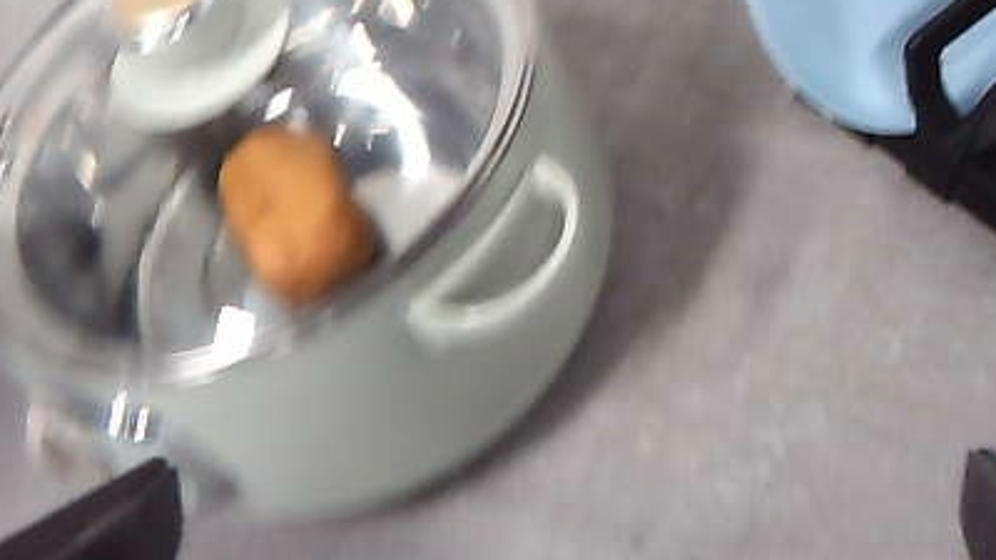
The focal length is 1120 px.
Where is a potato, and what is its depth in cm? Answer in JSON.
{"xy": [305, 235], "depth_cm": 44.9}
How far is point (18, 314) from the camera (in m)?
0.41
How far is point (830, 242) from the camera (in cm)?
49.0
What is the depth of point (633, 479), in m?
0.45
